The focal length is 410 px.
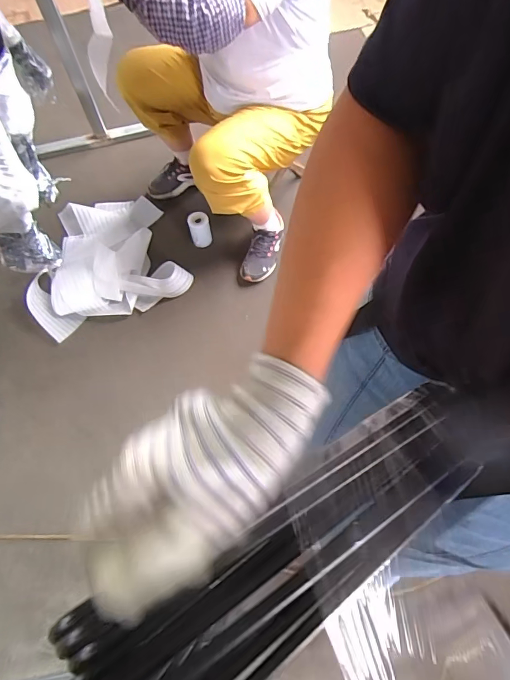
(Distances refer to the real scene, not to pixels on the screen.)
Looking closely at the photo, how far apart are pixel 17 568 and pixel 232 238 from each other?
1.111 meters

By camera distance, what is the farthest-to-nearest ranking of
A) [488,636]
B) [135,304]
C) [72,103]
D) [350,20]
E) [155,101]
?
[350,20] → [72,103] → [135,304] → [155,101] → [488,636]

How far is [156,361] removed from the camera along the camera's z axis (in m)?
1.231

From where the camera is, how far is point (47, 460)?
107.5 cm

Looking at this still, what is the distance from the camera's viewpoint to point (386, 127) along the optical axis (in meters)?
0.209

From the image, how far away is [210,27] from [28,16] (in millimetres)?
2006

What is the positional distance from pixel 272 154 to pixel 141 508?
1061 millimetres

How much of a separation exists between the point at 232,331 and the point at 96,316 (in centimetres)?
43.2

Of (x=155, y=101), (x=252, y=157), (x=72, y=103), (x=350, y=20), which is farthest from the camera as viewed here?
(x=350, y=20)

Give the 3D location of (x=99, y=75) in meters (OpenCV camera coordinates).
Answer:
(-0.436, -0.738, 1.133)

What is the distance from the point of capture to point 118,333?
126.6 cm

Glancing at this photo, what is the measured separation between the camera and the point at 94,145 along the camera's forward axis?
5.364ft

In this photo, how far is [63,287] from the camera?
1259mm

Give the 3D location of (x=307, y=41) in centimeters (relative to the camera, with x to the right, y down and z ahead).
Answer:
(13.2, -74.7, 101.3)

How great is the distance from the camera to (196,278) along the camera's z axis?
1.354 m

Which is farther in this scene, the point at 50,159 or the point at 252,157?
the point at 50,159

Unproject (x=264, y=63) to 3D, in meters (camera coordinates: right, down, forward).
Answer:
(0.023, -0.660, 0.968)

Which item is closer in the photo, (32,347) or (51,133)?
(32,347)

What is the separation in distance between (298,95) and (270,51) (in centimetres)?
12.4

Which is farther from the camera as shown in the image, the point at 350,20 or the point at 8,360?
the point at 350,20

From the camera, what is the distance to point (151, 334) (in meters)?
1.268

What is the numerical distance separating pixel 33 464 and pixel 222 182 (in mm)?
880

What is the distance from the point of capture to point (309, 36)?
3.289 ft
